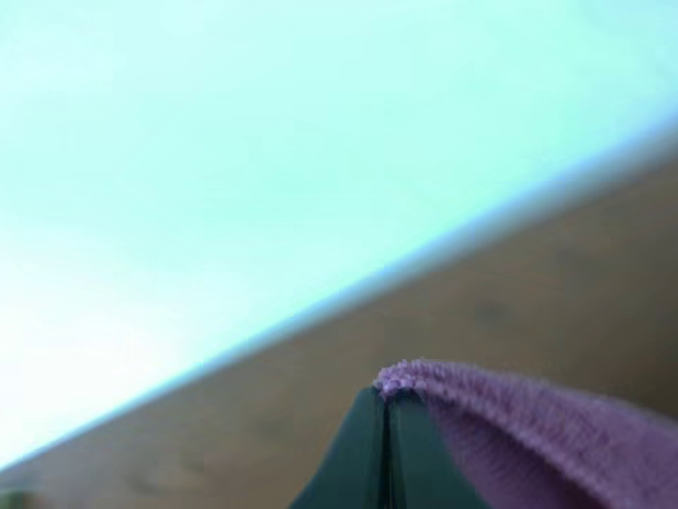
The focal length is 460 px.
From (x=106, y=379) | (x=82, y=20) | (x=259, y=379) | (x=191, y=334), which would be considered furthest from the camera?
(x=106, y=379)

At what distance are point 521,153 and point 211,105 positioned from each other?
0.247m

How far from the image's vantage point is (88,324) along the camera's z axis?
1.788 ft

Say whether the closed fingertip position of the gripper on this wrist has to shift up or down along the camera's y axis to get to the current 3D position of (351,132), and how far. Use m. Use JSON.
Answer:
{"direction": "up", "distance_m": 0.130}

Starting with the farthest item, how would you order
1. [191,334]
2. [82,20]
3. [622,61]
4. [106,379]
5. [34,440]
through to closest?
1. [34,440]
2. [106,379]
3. [191,334]
4. [82,20]
5. [622,61]

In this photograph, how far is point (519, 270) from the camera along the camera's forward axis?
33.9 cm

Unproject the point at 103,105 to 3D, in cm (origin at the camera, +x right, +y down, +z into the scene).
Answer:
(-17.9, -11.4, 36.6)

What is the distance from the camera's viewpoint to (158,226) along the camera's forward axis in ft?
1.447

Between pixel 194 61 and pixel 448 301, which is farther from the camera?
pixel 448 301

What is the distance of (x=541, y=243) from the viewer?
339 mm

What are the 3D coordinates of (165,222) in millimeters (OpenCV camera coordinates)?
(-157, -29, 436)

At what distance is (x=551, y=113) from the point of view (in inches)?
13.17

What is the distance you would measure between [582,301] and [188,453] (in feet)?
1.318

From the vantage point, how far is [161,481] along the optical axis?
0.481m

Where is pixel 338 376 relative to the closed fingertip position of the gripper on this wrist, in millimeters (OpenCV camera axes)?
(-8, 72, 307)

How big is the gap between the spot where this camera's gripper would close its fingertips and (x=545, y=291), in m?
0.260

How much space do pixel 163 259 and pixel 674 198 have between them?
440 mm

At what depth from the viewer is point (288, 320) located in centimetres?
49.7

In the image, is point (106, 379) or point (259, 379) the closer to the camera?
point (259, 379)

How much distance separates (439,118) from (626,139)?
0.492 ft

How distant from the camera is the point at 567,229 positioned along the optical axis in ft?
1.084

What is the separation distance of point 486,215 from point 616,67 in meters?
0.148

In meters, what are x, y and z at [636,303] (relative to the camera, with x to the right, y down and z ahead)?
(0.185, 0.030, 0.268)

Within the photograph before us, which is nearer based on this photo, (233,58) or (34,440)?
(233,58)

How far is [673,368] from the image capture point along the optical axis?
9.31 inches

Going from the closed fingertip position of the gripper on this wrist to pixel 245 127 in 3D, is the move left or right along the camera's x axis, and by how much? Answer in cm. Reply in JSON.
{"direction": "left", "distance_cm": 8.1}

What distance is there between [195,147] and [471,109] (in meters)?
0.221
